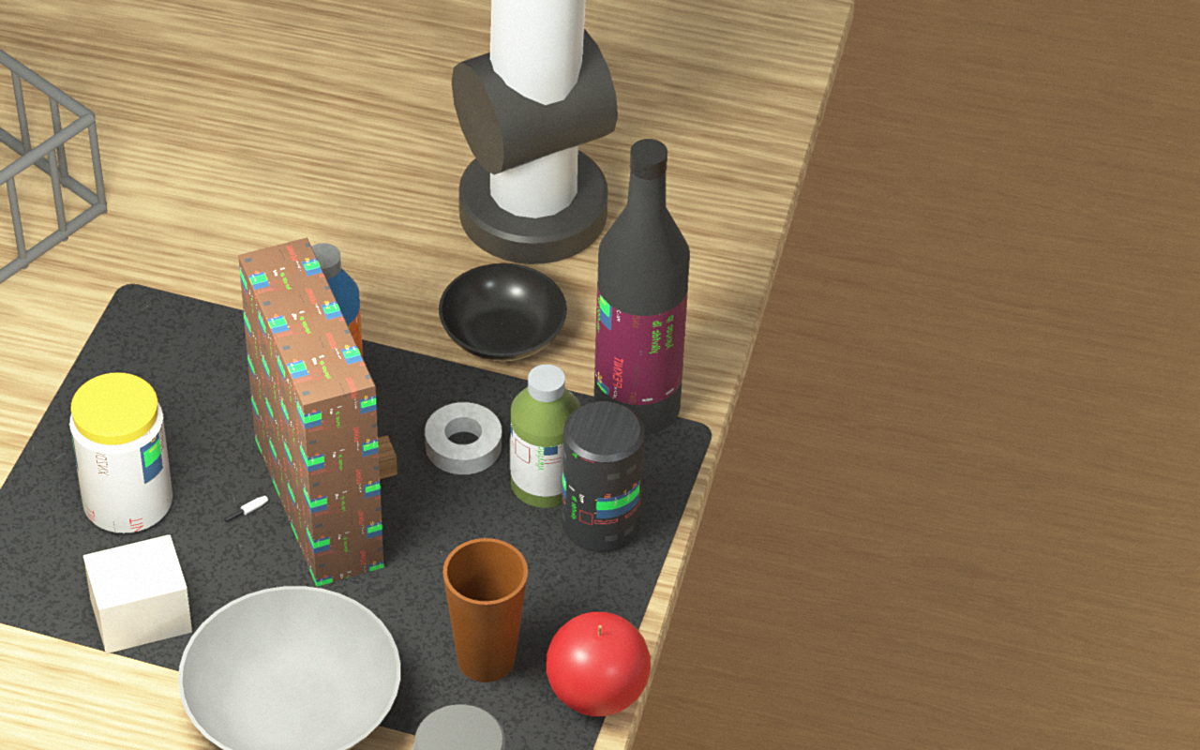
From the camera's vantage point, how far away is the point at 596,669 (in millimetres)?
2380

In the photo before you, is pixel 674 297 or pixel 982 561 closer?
pixel 674 297

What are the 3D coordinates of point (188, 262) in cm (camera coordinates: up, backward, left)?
(10.1, -276.5, 37.2)

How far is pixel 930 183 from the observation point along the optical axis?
3.806 meters

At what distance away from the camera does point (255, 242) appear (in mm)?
2784

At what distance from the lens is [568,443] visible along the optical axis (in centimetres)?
247.0

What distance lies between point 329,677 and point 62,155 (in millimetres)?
627

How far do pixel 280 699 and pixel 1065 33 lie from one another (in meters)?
1.927

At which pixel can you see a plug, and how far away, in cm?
(247, 508), 256.2 cm

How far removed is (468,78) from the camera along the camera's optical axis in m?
2.678

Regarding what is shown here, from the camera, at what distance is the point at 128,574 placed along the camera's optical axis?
8.021ft

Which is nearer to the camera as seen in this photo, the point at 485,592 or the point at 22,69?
the point at 485,592

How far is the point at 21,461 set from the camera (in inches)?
102.35

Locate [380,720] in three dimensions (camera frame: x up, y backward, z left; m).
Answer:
(-0.268, -2.366, 0.170)

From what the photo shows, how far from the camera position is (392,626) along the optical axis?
2490 millimetres

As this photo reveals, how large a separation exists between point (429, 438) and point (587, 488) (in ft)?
0.597

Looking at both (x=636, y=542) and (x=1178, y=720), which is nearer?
(x=636, y=542)

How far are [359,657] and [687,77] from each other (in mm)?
771
